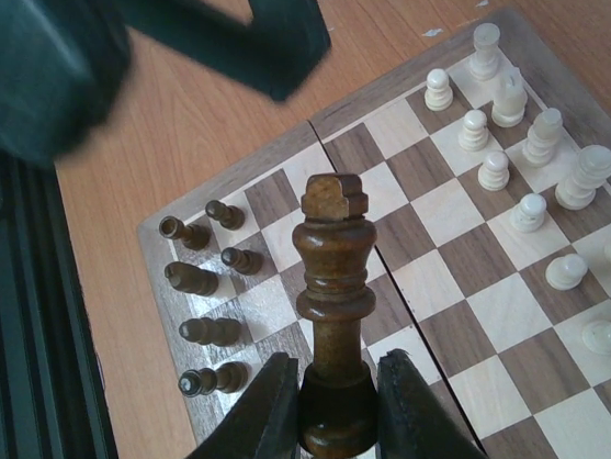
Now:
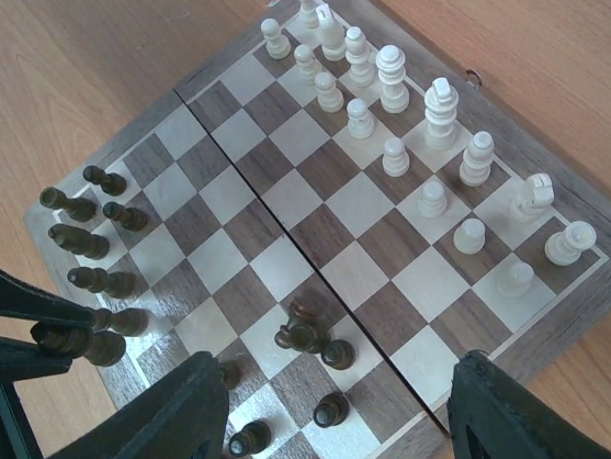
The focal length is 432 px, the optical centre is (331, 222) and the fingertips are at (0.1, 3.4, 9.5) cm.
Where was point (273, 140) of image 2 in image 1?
[416, 208]
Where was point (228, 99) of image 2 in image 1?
[370, 147]
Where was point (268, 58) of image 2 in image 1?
[423, 107]
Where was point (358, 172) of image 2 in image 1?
[512, 273]
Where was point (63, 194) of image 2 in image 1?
[181, 224]
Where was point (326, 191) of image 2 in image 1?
[470, 286]
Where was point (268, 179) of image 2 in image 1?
[403, 254]
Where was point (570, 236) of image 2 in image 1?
out of view
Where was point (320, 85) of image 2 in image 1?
[491, 165]
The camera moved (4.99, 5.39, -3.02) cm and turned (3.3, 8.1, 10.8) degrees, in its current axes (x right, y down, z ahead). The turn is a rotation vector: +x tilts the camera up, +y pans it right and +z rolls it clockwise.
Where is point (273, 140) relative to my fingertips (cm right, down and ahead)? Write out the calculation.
Same point in image 1: (416, 208)
Lens distortion: small
Without the rotation = (416, 208) rotated by (-3.3, -8.1, -10.8) degrees = (352, 223)
Shift in y = 223 − 140 = 83 px
Pixels from centre = 223 − 222 = 1 px
Depth = (focal length × move down − pixels from centre × move ahead) / shift = (432 × 5.39 − 1 × (-3.02)) / 83 = (2328.48 − (-3.02)) / 83 = 2331.5 / 83 = 28.1 cm
Right of the camera = (x − centre x) × depth / focal length = (273 − 331) × 28.1 / 432 = -3.8 cm
Down from the camera = (y − centre y) × depth / focal length = (140 − 222) × 28.1 / 432 = -5.3 cm
From the fingertips = (right, down, depth) − fingertips = (-3.8, -5.3, 28.1) − (0.1, 3.4, 9.5) = (-3.9, -8.7, 18.6) cm
Is that point where the fingertips would close? no
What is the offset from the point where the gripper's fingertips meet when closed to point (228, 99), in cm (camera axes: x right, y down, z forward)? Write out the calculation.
Same point in image 1: (370, 147)
Lens distortion: small
Without the rotation = (370, 147) rotated by (-3.3, -8.1, -10.8) degrees = (297, 172)
Shift in y = 172 − 99 = 73 px
Pixels from centre = 172 − 222 = -50 px
Depth = (focal length × move down − pixels from centre × move ahead) / shift = (432 × 5.39 − (-50) × (-3.02)) / 73 = (2328.48 − 151) / 73 = 2177.48 / 73 = 29.8 cm
Right of the camera = (x − centre x) × depth / focal length = (228 − 331) × 29.8 / 432 = -7.1 cm
Down from the camera = (y − centre y) × depth / focal length = (99 − 222) × 29.8 / 432 = -8.5 cm
From the fingertips = (right, down, depth) − fingertips = (-7.1, -8.5, 29.8) − (0.1, 3.4, 9.5) = (-7.2, -11.9, 20.3) cm
Is that point where the fingertips would close? no
